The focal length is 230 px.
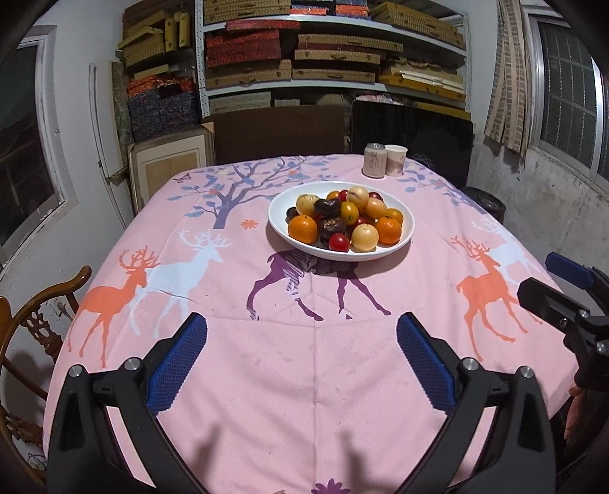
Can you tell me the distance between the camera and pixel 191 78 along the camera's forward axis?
1232mm

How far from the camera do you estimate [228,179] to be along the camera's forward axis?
0.624 metres

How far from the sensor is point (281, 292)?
301mm

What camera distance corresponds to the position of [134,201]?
1348 mm

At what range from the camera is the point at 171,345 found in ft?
0.252

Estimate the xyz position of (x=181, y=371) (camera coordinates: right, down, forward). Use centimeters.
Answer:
(-4.9, 5.0, 7.9)

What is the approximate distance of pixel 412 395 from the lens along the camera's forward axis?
0.587 ft

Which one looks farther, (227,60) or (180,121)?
(180,121)

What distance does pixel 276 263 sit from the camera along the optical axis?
13.58 inches

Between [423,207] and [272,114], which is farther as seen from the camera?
[272,114]

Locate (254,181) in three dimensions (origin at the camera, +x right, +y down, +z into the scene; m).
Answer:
(-0.127, -0.188, 0.609)

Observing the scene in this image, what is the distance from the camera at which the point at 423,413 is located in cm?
16.1

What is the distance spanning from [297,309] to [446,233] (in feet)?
1.050

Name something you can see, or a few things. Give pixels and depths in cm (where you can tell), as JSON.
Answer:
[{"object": "white oval bowl", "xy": [406, 224], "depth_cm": 38.0}, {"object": "pink cloth", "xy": [304, 380], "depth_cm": 20.5}, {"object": "wooden chair", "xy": [34, 319]}, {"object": "paper cup", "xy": [396, 160], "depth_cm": 59.4}, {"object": "drink can", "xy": [373, 160], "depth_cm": 58.4}]

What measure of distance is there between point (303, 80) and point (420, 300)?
4.646 feet

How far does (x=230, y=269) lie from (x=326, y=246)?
147 mm

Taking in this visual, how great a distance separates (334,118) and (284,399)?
1497 mm

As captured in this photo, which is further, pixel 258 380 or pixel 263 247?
pixel 263 247
